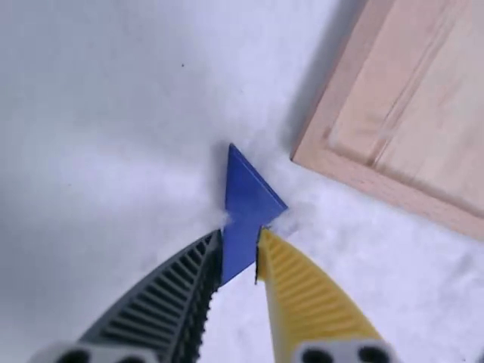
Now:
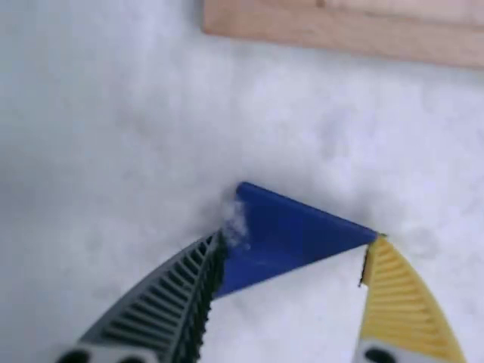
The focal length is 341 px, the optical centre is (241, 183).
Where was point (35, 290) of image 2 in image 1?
[97, 286]
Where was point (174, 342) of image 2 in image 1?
on the gripper
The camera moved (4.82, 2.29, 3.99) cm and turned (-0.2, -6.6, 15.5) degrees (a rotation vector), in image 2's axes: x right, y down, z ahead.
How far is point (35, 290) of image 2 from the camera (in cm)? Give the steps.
In image 1: (97, 286)
Lens distortion: small
Corrected for the turn = (97, 286) rotated by (0.2, 6.6, -15.5) degrees = (172, 309)
Shift in x = 172 - 35 = 137 px
Pixels from centre = 172 - 241 = -69 px
Depth = (focal length * move right - pixels from centre * move ahead) / shift = (341 * 4.82 - (-69) * 3.99) / 137 = (1643.62 - (-275.31)) / 137 = 1918.93 / 137 = 14.0 cm
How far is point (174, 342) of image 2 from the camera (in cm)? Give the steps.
In image 1: it moves with the camera, so can't triangulate
Depth by eye ~ 8.1 cm
